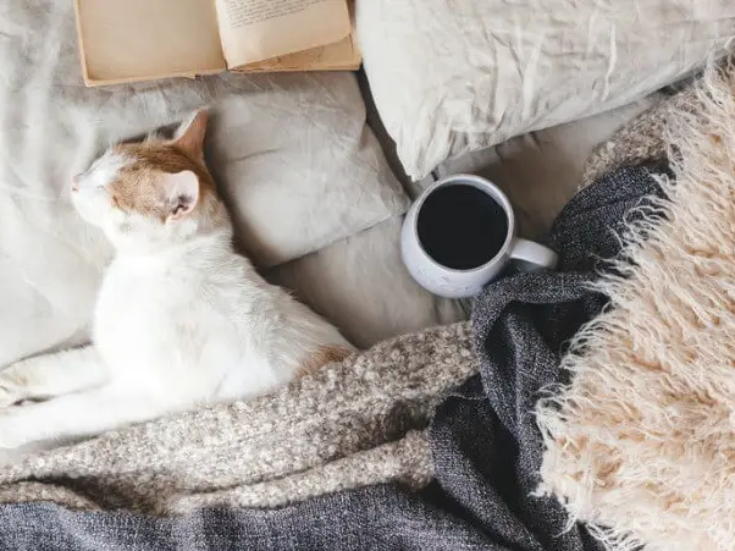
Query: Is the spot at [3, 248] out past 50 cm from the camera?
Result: Yes
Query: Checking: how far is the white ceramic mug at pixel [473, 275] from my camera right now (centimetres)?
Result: 76.9
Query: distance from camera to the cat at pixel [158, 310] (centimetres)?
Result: 80.3
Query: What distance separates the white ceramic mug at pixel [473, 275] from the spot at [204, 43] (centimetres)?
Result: 28.6
